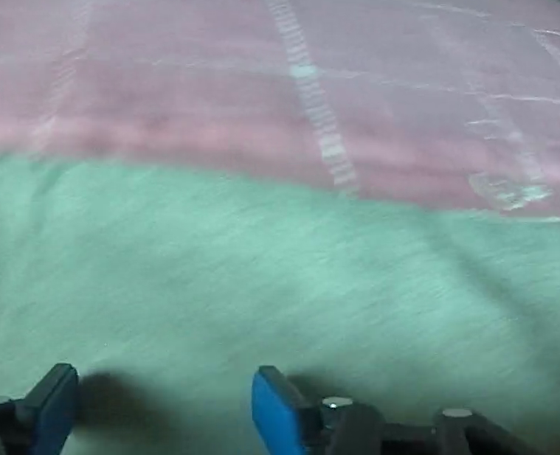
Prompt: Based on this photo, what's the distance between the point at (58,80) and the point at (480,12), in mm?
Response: 447

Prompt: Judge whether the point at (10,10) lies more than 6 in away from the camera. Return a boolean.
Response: True

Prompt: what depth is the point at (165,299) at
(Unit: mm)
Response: 160

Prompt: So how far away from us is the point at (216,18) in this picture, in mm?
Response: 347

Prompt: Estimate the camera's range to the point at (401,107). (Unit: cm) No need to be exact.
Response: 31

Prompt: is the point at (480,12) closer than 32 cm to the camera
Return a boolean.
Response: False

